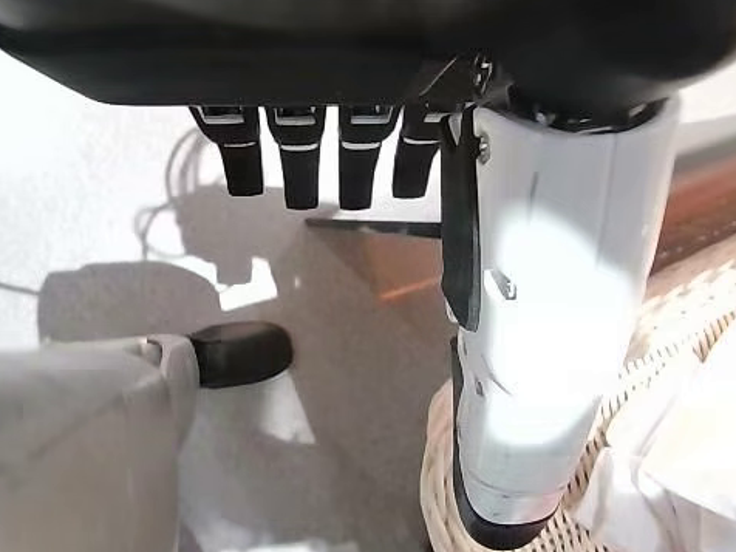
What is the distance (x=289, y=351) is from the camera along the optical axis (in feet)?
1.82

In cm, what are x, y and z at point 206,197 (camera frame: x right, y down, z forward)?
(-18.0, -8.8, 54.2)

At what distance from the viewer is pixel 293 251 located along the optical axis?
1.854ft

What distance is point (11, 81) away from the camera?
49.5 cm

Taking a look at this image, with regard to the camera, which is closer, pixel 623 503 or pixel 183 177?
pixel 623 503

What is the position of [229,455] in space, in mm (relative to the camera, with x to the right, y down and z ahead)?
(-150, 192, 546)

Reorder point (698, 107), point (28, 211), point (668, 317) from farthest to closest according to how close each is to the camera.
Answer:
point (698, 107) → point (28, 211) → point (668, 317)

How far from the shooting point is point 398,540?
58.9 cm

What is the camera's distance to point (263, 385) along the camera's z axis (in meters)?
0.55

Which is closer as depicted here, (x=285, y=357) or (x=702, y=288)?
(x=702, y=288)

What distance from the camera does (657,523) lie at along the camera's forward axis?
0.22 m

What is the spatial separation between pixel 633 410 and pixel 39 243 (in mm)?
538

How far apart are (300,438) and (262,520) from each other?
9.3 cm

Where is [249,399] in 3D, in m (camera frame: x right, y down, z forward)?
(-0.130, 0.134, 0.551)

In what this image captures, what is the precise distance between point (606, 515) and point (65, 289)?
1.665 ft

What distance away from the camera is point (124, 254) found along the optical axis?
1.705 feet

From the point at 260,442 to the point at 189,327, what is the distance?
5.82 inches

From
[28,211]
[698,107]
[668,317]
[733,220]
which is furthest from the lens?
[698,107]

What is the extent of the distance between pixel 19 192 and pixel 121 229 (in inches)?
4.28

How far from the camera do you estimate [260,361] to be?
0.53 metres

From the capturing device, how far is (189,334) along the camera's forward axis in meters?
0.53

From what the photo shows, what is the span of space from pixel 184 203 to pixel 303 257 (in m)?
0.14

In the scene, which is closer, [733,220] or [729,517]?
[729,517]
